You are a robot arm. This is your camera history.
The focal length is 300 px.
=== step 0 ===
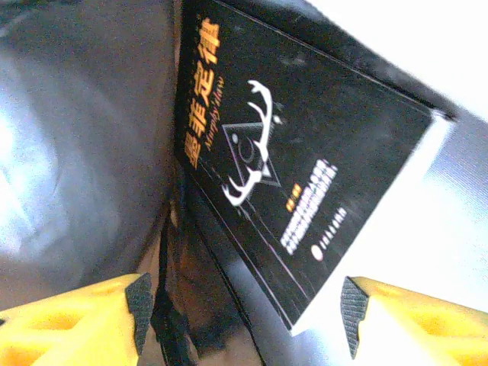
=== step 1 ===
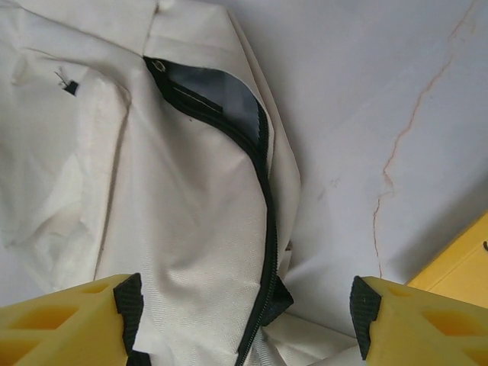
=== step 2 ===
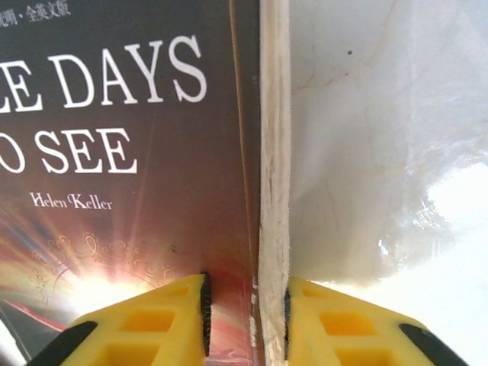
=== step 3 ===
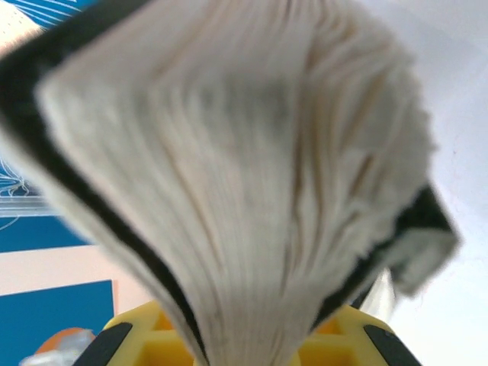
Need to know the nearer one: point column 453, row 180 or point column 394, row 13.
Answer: point column 453, row 180
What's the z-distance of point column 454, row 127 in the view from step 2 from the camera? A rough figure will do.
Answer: approximately 3 in
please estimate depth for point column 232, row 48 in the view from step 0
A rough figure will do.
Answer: approximately 8 in
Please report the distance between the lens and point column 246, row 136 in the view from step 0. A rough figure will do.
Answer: approximately 8 in
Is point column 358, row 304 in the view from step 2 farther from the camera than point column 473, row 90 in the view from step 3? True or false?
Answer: false
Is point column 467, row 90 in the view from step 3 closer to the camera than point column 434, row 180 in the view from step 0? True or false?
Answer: false
